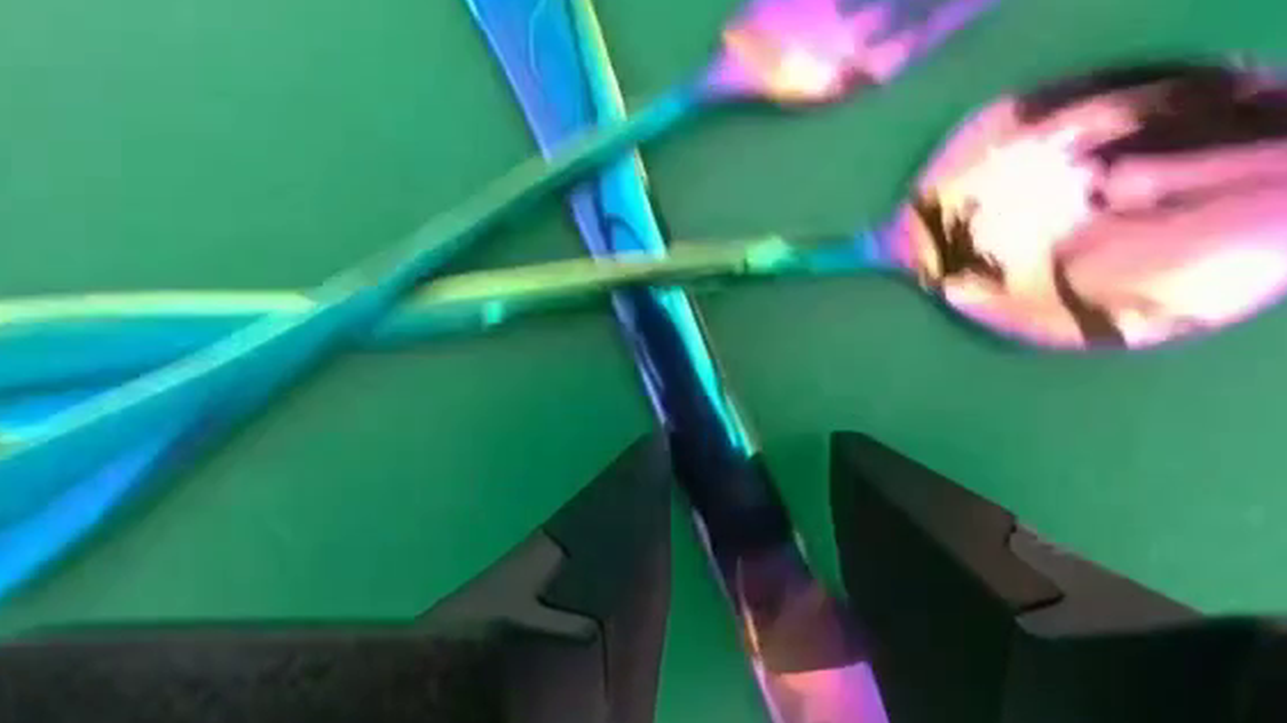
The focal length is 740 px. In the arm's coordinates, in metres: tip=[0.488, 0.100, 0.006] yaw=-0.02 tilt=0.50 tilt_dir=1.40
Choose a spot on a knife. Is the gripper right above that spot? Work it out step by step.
Knife: at (727, 470)
Going straight down, the gripper lands at: (748, 460)
Error right in the picture ≈ -0.004 m
Error up in the picture ≈ -0.001 m
Picture right, in the arm's axes = (cos(yaw), sin(yaw)) = (cos(-0.02), sin(-0.02)) = (1.000, -0.020)
Picture up, in the arm's axes = (-sin(yaw), cos(yaw)) = (0.020, 1.000)
Move = error right × picture right + error up × picture up = -0.004 × (1.000, -0.020) + (-0.001) × (0.020, 1.000) = (-0.004, -0.001) m
Goal = tip + move = (0.488, 0.100) + (-0.004, -0.001) = (0.484, 0.099) m
Length of the move = √((-0.004)² + (-0.001)²) = 0.004 m
Lined up (within 0.02 m)? 0.004 < 0.02, so yes
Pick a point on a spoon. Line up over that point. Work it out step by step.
Spoon: at (1150, 172)
Going straight down, the gripper lands at: (748, 460)
Error right in the picture ≈ 0.053 m
Error up in the picture ≈ 0.040 m
Picture right, in the arm's axes = (cos(yaw), sin(yaw)) = (cos(-0.02), sin(-0.02)) = (1.000, -0.020)
Picture up, in the arm's axes = (-sin(yaw), cos(yaw)) = (0.020, 1.000)
Move = error right × picture right + error up × picture up = 0.053 × (1.000, -0.020) + 0.040 × (0.020, 1.000) = (0.054, 0.039) m
Goal = tip + move = (0.488, 0.100) + (0.054, 0.039) = (0.542, 0.139) m
Length of the move = √(0.054² + 0.039²) = 0.067 m
Lined up before moving (within 0.02 m)? 0.067 ≥ 0.02, so no
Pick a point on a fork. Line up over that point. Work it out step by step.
Fork: at (857, 12)
Going straight down, the gripper lands at: (748, 460)
Error right in the picture ≈ 0.017 m
Error up in the picture ≈ 0.068 m
Picture right, in the arm's axes = (cos(yaw), sin(yaw)) = (cos(-0.02), sin(-0.02)) = (1.000, -0.020)
Picture up, in the arm's axes = (-sin(yaw), cos(yaw)) = (0.020, 1.000)
Move = error right × picture right + error up × picture up = 0.017 × (1.000, -0.020) + 0.068 × (0.020, 1.000) = (0.018, 0.068) m
Goal = tip + move = (0.488, 0.100) + (0.018, 0.068) = (0.506, 0.168) m
Length of the move = √(0.018² + 0.068²) = 0.070 m
Lined up before moving (within 0.02 m)? 0.070 ≥ 0.02, so no
